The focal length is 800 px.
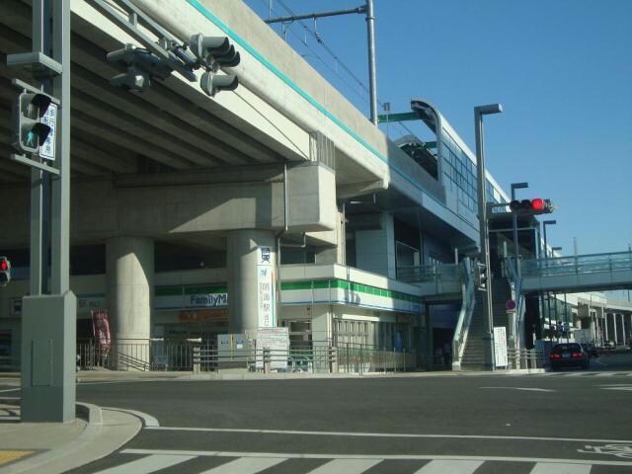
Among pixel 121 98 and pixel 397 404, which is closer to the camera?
pixel 397 404

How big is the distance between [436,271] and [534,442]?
39.0 m

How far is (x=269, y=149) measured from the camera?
32281 millimetres

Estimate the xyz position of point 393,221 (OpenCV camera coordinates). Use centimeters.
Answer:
(492, -97, 5066)

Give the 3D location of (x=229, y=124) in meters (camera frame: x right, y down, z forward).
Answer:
(-3.13, -4.06, 28.92)

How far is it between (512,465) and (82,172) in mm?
29681

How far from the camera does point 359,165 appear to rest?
3800cm

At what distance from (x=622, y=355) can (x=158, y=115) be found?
214 ft

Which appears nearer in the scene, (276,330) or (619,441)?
(619,441)

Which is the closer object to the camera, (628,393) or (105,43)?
(628,393)

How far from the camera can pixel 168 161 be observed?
110 feet

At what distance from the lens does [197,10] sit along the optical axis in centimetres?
2392

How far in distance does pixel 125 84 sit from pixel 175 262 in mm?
32778

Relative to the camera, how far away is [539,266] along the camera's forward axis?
145ft

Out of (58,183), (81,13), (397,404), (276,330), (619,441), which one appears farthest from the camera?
(276,330)

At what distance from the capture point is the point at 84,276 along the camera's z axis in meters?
38.2

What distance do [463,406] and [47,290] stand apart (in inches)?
289

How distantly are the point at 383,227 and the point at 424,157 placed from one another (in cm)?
1302

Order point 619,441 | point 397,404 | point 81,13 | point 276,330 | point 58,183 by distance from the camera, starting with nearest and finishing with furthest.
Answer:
point 619,441
point 58,183
point 397,404
point 81,13
point 276,330

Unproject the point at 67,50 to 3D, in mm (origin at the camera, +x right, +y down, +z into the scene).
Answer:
(-3865, -2897, 12414)

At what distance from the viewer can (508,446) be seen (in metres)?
9.82

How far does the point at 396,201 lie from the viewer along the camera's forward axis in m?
46.4

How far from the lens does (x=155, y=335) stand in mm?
38781
